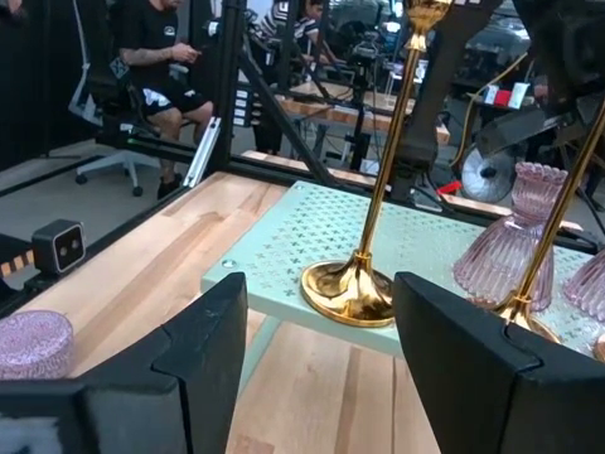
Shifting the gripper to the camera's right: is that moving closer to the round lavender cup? No
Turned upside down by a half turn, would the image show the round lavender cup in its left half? No
